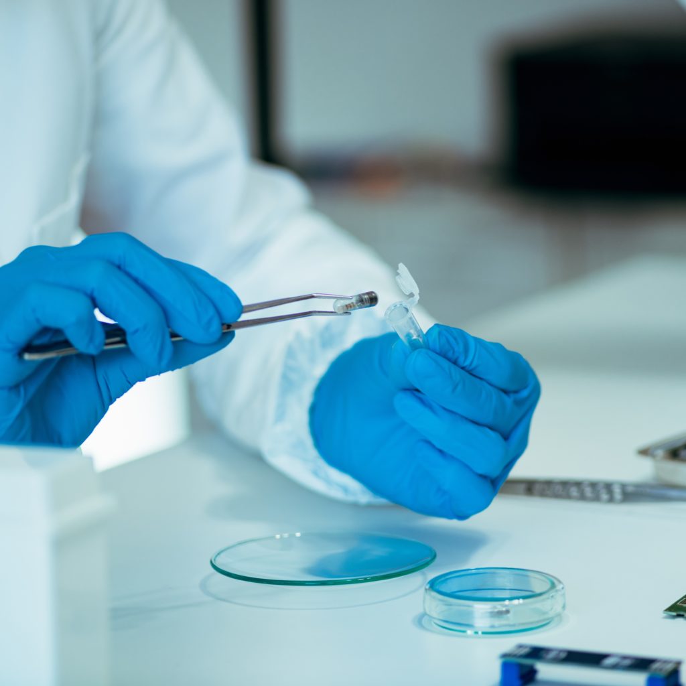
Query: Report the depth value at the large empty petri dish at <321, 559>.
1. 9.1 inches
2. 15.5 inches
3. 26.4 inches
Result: 3
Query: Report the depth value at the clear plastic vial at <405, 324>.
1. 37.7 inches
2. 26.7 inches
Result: 2
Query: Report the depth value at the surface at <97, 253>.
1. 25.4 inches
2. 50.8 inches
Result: 1
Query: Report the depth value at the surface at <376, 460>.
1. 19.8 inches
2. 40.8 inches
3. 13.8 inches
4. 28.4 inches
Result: 4
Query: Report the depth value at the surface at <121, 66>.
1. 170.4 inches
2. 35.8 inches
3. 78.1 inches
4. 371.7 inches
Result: 2
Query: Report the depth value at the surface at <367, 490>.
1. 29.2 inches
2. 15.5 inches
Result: 1
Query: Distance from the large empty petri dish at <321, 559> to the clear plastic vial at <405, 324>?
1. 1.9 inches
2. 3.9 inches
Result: 2
